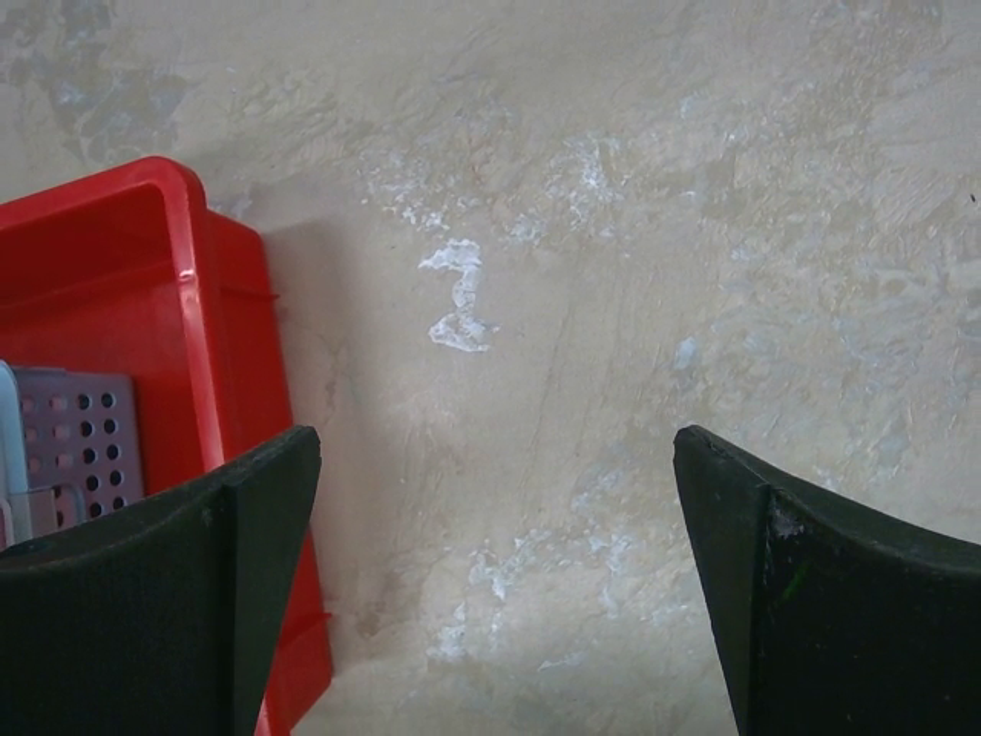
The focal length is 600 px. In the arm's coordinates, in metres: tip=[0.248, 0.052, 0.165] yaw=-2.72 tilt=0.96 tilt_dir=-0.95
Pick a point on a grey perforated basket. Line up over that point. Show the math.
Grey perforated basket: at (69, 439)
Where the gripper would land: (585, 419)
Gap right in the picture: about -0.251 m
Gap up in the picture: about -0.010 m
Picture right, in the arm's axes = (cos(yaw), sin(yaw)) = (cos(-2.72), sin(-2.72)) = (-0.912, -0.409)
Picture up, in the arm's axes = (-sin(yaw), cos(yaw)) = (0.409, -0.912)
Move = gap right * picture right + gap up * picture up = -0.251 * (-0.912, -0.409) + (-0.010) * (0.409, -0.912) = (0.225, 0.112) m
Target = tip + move = (0.248, 0.052) + (0.225, 0.112) = (0.473, 0.164) m
Length of the move = sqrt(0.225^2 + 0.112^2) = 0.251 m
Lined up before moving (within 0.02 m)? 0.251 >= 0.02, so no
